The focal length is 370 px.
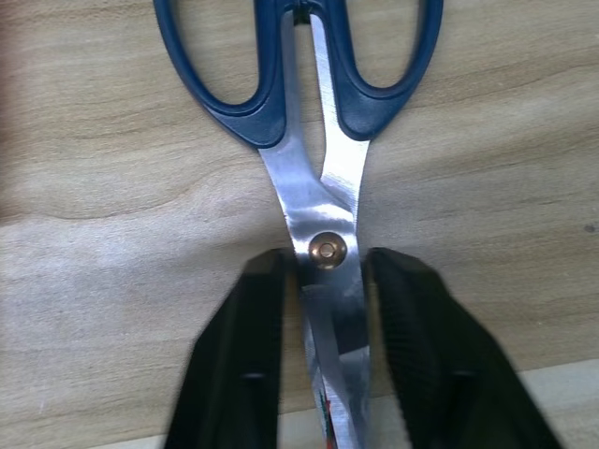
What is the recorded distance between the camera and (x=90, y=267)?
0.352 feet

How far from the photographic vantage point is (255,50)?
107 millimetres

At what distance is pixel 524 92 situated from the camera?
0.109m

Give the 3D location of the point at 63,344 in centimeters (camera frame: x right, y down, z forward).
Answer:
(-7.0, 3.5, 10.7)

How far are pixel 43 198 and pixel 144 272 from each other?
3.7 cm

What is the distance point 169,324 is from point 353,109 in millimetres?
81

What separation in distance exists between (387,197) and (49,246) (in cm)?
10.0

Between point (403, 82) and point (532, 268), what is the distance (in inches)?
2.65

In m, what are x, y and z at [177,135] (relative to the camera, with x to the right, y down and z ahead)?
(-0.035, -0.027, 0.107)

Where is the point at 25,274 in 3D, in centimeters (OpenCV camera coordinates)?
(-8.1, 1.4, 10.7)

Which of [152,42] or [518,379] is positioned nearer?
[518,379]

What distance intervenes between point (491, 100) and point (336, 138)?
49 mm

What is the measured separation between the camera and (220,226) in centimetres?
10.7

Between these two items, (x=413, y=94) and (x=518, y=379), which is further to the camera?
(x=413, y=94)

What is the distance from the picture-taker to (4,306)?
0.352ft

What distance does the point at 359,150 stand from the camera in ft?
0.340

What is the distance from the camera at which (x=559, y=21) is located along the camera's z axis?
0.110 metres

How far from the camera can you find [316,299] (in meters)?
0.107

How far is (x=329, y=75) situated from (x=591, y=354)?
0.375 ft

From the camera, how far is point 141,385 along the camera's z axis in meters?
0.108

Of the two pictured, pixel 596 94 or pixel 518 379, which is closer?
pixel 518 379
